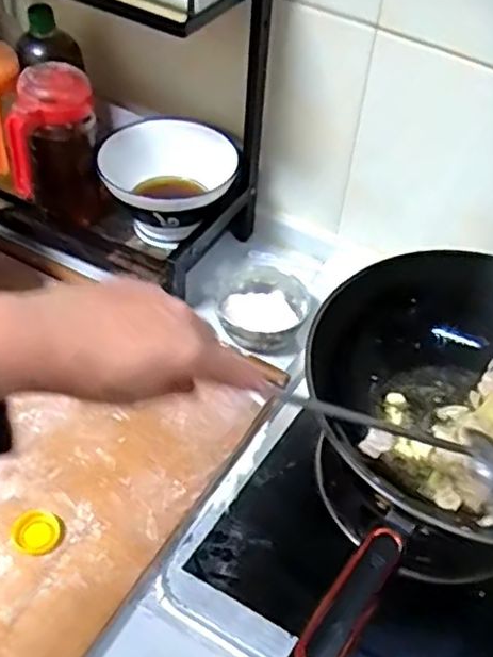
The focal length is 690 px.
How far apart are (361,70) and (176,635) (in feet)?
2.036

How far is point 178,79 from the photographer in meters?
1.047

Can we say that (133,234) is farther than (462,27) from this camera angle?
Yes

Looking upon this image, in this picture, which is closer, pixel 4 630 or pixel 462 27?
pixel 4 630

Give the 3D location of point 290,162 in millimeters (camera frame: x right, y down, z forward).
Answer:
(59, -221, 933)

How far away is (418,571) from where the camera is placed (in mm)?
626

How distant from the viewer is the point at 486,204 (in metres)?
0.905

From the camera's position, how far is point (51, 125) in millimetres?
810

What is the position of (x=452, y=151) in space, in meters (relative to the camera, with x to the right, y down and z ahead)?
(0.256, -0.220, 0.864)

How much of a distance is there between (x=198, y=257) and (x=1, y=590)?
1.498 feet

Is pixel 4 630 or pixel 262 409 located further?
pixel 262 409

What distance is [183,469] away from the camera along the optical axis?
0.707 m

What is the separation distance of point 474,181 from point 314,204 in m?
0.210

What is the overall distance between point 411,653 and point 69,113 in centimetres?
67.8

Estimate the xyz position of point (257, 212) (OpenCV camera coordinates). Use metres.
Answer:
(0.016, -0.164, 0.990)

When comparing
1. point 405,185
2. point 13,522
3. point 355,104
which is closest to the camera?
point 13,522

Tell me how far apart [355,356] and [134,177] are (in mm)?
397

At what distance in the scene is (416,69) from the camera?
786 mm

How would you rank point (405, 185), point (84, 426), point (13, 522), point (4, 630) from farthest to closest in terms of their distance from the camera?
point (405, 185)
point (84, 426)
point (13, 522)
point (4, 630)

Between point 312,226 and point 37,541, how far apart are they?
55.2cm

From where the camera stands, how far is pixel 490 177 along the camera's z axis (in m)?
0.880

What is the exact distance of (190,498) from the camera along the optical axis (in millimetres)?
687

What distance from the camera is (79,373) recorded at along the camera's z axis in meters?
0.380
